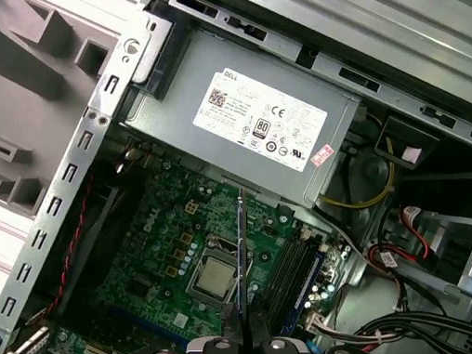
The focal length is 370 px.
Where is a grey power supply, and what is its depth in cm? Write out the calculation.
Pixel: (238, 108)
Endpoints: (174, 79), (336, 155)
Size in pixels = √((336 − 174)² + (155 − 79)²) = 179 px
True size ≈ 11.5 cm
Distance = focal length × true size / size in pixels = 370 × 11.5 / 179 = 23.8 cm
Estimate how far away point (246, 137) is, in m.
0.238
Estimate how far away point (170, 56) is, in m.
0.233
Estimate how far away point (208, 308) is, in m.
0.372
